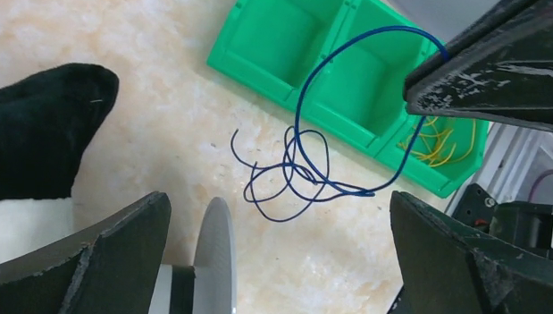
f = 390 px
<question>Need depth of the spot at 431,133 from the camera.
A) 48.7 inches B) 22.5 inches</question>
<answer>B</answer>
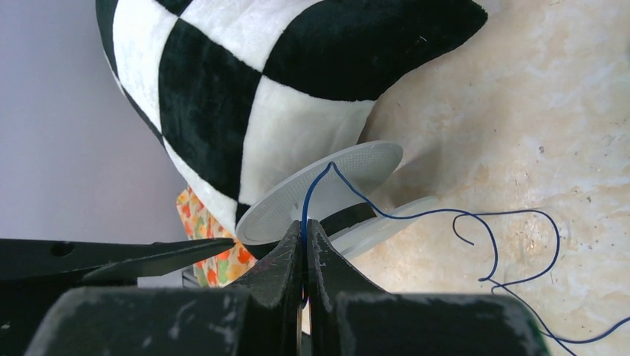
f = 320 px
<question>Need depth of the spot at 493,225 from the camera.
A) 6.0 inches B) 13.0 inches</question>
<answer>B</answer>
